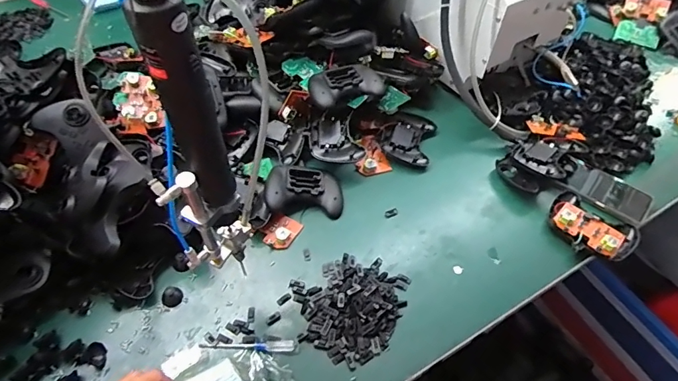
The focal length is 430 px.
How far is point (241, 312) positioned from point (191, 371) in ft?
0.292

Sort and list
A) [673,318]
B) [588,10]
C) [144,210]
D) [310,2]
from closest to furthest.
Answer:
[144,210], [310,2], [673,318], [588,10]

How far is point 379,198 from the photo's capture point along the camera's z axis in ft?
2.269

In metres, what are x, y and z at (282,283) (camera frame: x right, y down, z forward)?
(-0.077, 0.125, 0.588)

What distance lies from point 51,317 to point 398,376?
433 mm

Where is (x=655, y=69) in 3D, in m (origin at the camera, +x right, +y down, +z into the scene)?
(0.698, -0.267, 0.960)

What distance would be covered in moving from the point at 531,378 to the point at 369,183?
65.8cm

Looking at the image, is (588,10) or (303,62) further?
(588,10)

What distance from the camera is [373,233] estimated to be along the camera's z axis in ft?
2.118

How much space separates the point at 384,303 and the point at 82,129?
0.479 metres

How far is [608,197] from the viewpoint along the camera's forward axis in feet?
4.035

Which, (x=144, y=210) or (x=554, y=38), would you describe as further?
(x=554, y=38)

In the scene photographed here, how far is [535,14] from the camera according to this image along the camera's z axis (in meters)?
0.755

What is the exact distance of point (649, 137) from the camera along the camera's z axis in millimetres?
787

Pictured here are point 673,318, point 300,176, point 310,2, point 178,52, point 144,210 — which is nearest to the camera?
point 178,52

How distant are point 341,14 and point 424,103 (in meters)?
0.230

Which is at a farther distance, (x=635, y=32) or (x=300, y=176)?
(x=635, y=32)

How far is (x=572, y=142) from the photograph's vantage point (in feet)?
2.437

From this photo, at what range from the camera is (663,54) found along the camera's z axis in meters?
1.010

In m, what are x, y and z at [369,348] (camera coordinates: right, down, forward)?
(0.038, 0.193, 0.532)

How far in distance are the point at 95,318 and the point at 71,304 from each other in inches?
1.60

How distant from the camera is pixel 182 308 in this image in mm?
558

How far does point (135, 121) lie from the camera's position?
0.694 m
